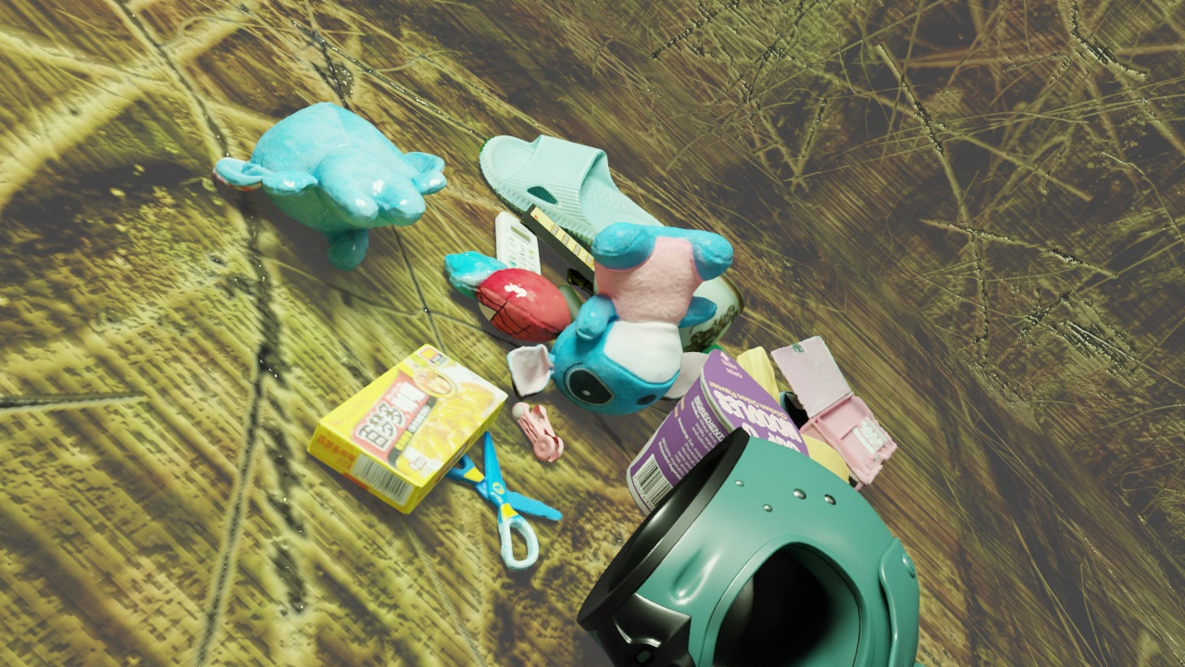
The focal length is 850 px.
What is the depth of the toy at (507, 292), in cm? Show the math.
Opposite edges: (444, 257), (571, 321)
Real size ~ 13.0 cm
Size in the image = sqrt((571 - 444)**2 + (321 - 257)**2) = 142 px
Depth = focal length * real size / size in the image = 850 * 13.0 / 142 = 77.8 cm
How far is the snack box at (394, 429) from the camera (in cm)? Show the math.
Opposite edges: (461, 364), (354, 482)
Real size ~ 10.8 cm
Size in the image = sqrt((461 - 354)**2 + (482 - 364)**2) = 159 px
Depth = focal length * real size / size in the image = 850 * 10.8 / 159 = 57.7 cm
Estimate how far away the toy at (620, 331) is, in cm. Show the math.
Opposite edges: (507, 356), (704, 355)
Real size ~ 17.2 cm
Size in the image = sqrt((704 - 507)**2 + (356 - 355)**2) = 197 px
Depth = focal length * real size / size in the image = 850 * 17.2 / 197 = 74.2 cm
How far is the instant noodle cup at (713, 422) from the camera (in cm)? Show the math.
Opposite edges: (629, 490), (797, 427)
Real size ~ 15.6 cm
Size in the image = sqrt((797 - 629)**2 + (490 - 427)**2) = 179 px
Depth = focal length * real size / size in the image = 850 * 15.6 / 179 = 74.1 cm
